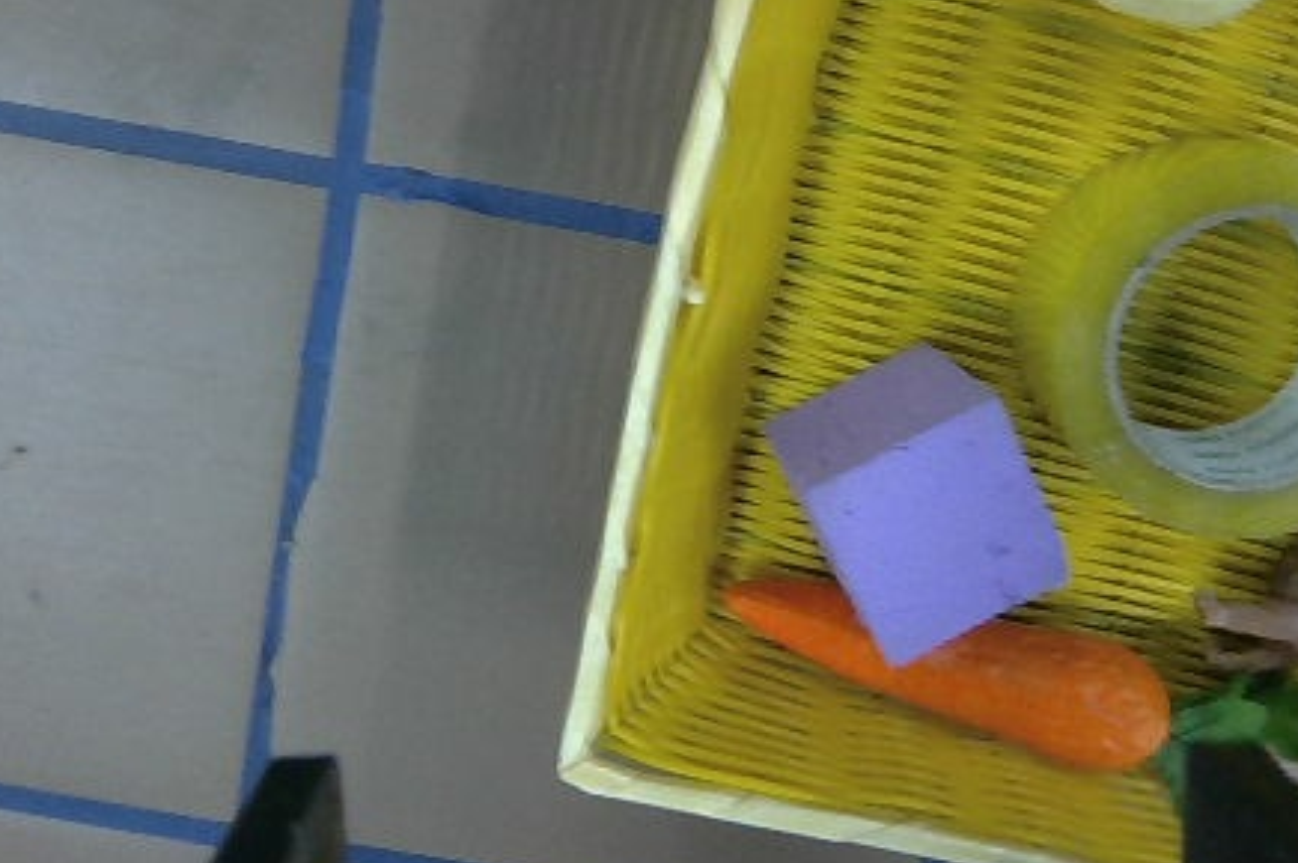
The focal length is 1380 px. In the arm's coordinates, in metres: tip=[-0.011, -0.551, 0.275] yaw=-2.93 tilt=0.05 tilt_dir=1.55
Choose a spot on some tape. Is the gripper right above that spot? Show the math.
Tape: pixel (1257, 474)
Spot straight below the gripper: (710, 356)
Error right in the image ≈ 0.157 m
Error up in the image ≈ -0.038 m
Image right, in the arm's axes = (cos(yaw), sin(yaw)) = (cos(-2.93), sin(-2.93)) = (-0.978, -0.210)
Image up, in the arm's axes = (-sin(yaw), cos(yaw)) = (0.210, -0.978)
Move = error right × image right + error up × image up = 0.157 × (-0.978, -0.210) + (-0.038) × (0.210, -0.978) = (-0.162, 0.004) m
Goal = tip + move = (-0.011, -0.551) + (-0.162, 0.004) = (-0.173, -0.547) m
Length of the move = √((-0.162)² + 0.004²) = 0.162 m
Lined up (within 0.02 m)? 0.162 ≥ 0.02, so no
